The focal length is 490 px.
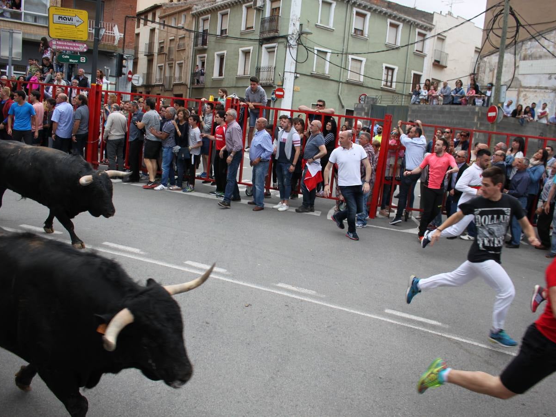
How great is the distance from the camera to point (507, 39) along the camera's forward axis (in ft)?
96.1

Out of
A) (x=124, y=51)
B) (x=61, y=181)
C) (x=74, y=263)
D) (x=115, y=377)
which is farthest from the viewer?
(x=124, y=51)

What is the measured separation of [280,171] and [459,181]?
160 inches

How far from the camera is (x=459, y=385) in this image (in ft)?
11.6

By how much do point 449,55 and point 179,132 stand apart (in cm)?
3820

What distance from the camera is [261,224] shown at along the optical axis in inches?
371

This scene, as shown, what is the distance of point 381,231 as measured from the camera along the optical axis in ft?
32.7

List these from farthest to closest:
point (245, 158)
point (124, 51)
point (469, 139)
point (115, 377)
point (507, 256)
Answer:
point (124, 51)
point (245, 158)
point (469, 139)
point (507, 256)
point (115, 377)

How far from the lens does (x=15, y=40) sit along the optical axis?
15.5 metres

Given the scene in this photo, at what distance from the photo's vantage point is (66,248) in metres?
3.26

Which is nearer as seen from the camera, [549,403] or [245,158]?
[549,403]

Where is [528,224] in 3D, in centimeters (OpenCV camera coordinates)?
(248, 16, 482)

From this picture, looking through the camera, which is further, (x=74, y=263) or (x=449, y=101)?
(x=449, y=101)

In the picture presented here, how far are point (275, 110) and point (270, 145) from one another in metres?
2.05

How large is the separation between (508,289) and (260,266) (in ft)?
10.7

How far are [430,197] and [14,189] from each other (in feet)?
23.6

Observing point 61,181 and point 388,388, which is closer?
point 388,388

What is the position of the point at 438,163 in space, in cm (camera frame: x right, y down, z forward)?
(306, -86, 932)

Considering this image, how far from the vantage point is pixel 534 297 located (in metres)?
3.88

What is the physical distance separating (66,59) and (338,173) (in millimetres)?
10295

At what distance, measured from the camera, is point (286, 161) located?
36.3 ft

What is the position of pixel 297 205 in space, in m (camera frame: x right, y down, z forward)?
(0.47, -0.06, 11.73)

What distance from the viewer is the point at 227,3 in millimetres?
39387
